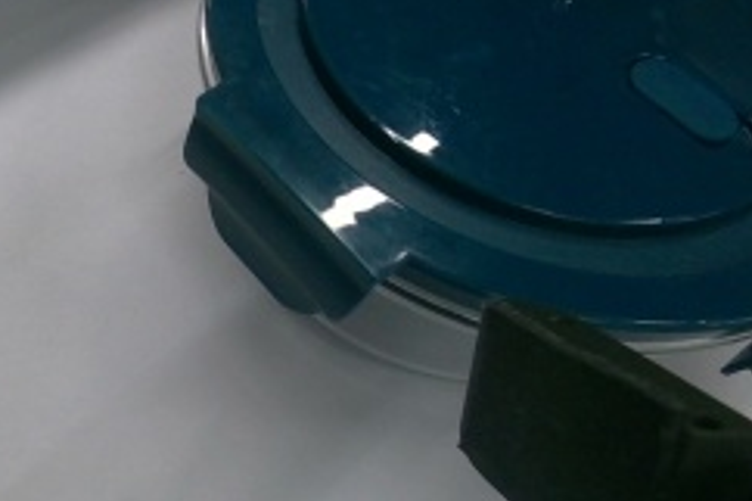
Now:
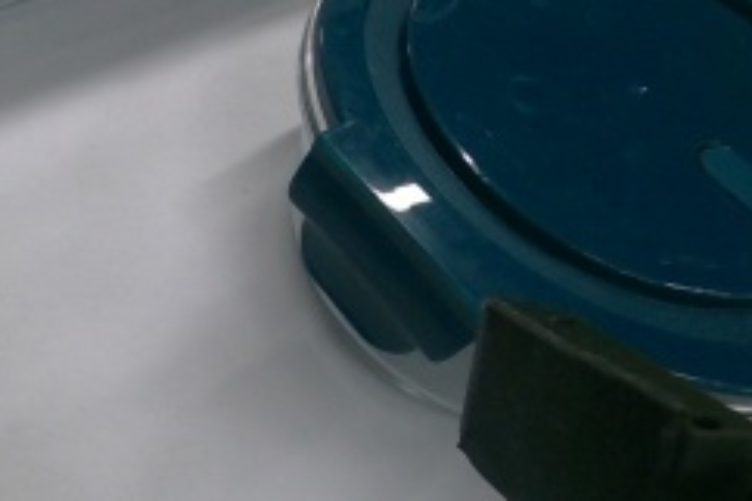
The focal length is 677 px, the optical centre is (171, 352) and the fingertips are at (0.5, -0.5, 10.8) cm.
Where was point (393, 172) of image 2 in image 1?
[276, 128]
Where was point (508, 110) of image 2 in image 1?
[411, 48]
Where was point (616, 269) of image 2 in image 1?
[545, 212]
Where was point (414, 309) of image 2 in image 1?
[310, 268]
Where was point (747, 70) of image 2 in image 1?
out of view
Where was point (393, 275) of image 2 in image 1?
[290, 239]
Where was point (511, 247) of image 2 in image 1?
[423, 203]
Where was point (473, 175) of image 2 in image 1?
[372, 125]
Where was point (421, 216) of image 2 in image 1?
[310, 173]
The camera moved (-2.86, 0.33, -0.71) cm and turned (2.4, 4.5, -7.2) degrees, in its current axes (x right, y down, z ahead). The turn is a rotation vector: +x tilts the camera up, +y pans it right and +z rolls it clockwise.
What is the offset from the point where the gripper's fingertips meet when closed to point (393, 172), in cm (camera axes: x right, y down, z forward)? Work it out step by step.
In image 1: (276, 128)
Lens distortion: small
With the camera's turn undone = (276, 128) rotated by (-2.4, -4.5, 7.2) degrees = (246, 172)
Parallax in x = 246 - 393 = -147 px
Pixels from centre = 246 - 171 = 75 px
Depth = (focal length * move right - pixels from centre * move ahead) / parallax = (677 * (-2.86) - 75 * (-0.71)) / (-147) = (-1936.22 - (-53.25)) / (-147) = -1882.97 / (-147) = 12.8 cm
Right of the camera = (x - centre x) * depth / focal length = (393 - 171) * 12.8 / 677 = 4.2 cm
Down from the camera = (y - centre y) * depth / focal length = (172 - 352) * 12.8 / 677 = -3.4 cm
From the fingertips = (right, down, depth) - fingertips = (4.2, -3.4, 12.8) - (0.5, -0.5, 10.8) = (3.7, -2.9, 2.0) cm
If I closed now, would that point be between the fingertips? no
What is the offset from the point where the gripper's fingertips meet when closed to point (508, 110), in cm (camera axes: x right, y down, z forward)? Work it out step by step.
In image 1: (411, 48)
Lens distortion: small
With the camera's turn undone = (411, 48) rotated by (-2.4, -4.5, 7.2) degrees = (382, 116)
Parallax in x = 382 - 508 = -126 px
Pixels from centre = 382 - 171 = 211 px
Depth = (focal length * move right - pixels from centre * move ahead) / parallax = (677 * (-2.86) - 211 * (-0.71)) / (-126) = (-1936.22 - (-149.81)) / (-126) = -1786.41 / (-126) = 14.2 cm
Right of the camera = (x - centre x) * depth / focal length = (508 - 171) * 14.2 / 677 = 7.1 cm
Down from the camera = (y - centre y) * depth / focal length = (110 - 352) * 14.2 / 677 = -5.1 cm
From the fingertips = (right, down, depth) - fingertips = (7.1, -5.1, 14.2) - (0.5, -0.5, 10.8) = (6.6, -4.6, 3.4) cm
If I closed now, would that point be between the fingertips? no
